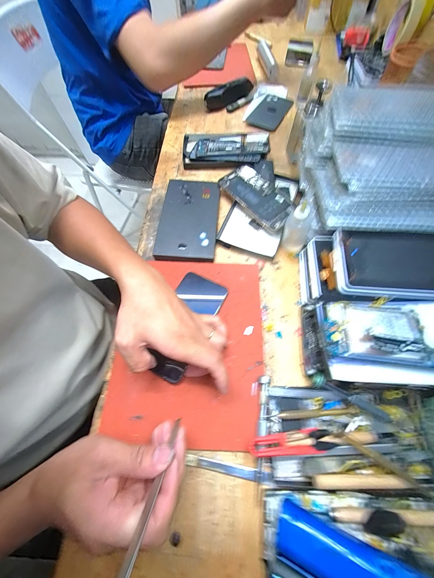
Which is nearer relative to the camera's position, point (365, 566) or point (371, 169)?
point (365, 566)

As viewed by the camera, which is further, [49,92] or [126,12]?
[49,92]

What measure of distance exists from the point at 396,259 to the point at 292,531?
32.8 cm

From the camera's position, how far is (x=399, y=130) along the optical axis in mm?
281

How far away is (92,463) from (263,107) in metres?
0.736

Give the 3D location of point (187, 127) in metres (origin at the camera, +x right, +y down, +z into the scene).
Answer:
(-0.069, -0.380, 0.513)

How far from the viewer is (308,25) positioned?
2.386 feet

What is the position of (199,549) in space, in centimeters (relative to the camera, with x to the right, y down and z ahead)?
(-1.8, 26.7, 21.6)

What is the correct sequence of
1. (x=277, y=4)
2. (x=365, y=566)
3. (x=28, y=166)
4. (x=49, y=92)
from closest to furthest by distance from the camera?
(x=365, y=566) → (x=28, y=166) → (x=277, y=4) → (x=49, y=92)

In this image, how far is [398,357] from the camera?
0.238 meters

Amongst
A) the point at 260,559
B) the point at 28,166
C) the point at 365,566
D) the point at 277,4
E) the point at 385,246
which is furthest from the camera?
the point at 277,4

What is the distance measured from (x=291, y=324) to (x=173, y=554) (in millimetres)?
286

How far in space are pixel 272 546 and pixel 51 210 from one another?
1.537ft

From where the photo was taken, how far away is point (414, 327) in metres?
0.251

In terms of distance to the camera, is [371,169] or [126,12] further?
[126,12]

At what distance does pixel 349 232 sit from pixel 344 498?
32.1 centimetres

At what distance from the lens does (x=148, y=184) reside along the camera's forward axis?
83.4 centimetres

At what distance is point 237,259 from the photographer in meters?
0.370

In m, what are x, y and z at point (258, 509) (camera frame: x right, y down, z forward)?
(0.044, 0.240, 0.230)

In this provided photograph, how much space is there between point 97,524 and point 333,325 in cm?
28.3

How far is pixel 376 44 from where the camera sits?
1.722 feet

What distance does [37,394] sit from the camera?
0.256 m

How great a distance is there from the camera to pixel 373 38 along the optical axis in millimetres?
525
